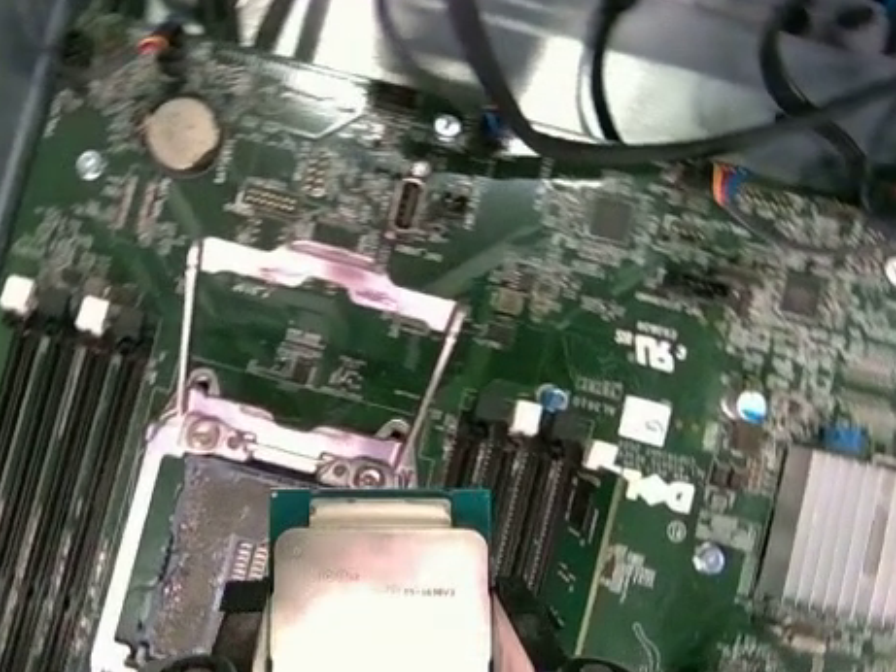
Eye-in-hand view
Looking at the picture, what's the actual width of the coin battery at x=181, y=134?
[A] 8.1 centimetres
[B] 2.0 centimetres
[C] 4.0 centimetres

B

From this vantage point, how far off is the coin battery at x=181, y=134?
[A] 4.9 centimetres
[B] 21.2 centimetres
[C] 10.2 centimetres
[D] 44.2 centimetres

B

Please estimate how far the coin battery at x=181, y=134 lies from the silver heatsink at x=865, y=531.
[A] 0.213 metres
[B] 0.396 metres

A

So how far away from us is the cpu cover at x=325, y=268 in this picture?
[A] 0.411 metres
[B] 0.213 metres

B

